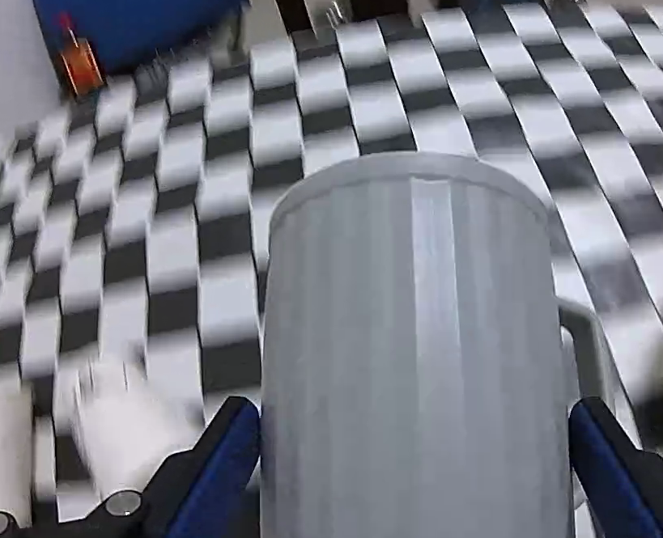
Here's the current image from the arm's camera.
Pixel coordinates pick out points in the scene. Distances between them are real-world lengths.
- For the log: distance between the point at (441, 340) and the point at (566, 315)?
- A string stretched from the point at (441, 340) to the point at (566, 315) would measure 21.7 cm.
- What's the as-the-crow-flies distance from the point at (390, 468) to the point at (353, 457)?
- The vector from the point at (390, 468) to the point at (353, 457) has a length of 0.7 cm.
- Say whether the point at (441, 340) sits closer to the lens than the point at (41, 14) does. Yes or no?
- yes
